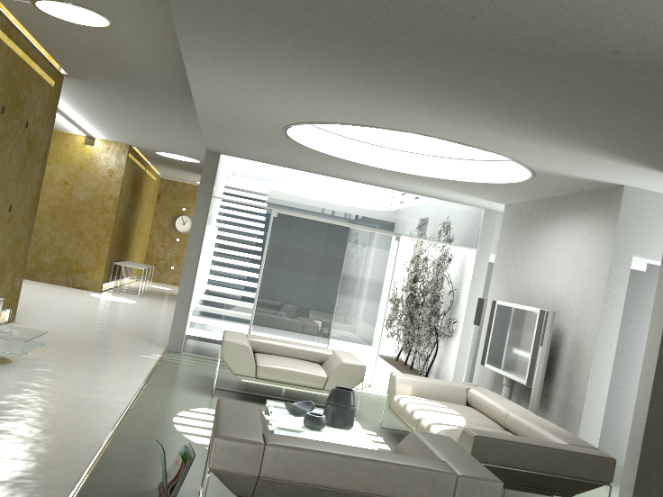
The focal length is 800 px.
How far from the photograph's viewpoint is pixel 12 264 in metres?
9.89

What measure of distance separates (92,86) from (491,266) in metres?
6.08

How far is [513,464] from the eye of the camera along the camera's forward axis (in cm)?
527

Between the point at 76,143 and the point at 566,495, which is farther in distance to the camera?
the point at 76,143

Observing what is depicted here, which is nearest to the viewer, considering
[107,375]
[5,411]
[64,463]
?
[64,463]

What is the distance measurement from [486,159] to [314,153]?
6.22 ft

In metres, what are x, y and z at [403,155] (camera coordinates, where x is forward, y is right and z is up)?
(9.04, 0.81, 1.06)

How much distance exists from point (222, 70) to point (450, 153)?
3.82 meters

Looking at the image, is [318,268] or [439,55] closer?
[439,55]

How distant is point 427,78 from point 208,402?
4.12m

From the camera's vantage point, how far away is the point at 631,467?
6.14 m

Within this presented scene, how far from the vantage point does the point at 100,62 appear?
30.3 feet

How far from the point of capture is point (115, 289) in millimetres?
19075

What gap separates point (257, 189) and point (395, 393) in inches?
161

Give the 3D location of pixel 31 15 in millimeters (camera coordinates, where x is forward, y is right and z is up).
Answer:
(7646, -2861, 2224)

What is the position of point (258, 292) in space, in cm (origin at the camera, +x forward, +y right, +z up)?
(1065, -98, -58)

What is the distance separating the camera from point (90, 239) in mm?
17383

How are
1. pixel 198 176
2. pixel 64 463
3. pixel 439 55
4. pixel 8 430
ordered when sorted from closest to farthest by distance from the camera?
1. pixel 439 55
2. pixel 64 463
3. pixel 8 430
4. pixel 198 176

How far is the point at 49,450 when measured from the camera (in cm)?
505

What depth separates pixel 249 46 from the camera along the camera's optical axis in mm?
4862

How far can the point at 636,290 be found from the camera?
7347mm

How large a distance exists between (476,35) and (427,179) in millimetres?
5485

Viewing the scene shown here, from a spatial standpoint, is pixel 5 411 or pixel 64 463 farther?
pixel 5 411
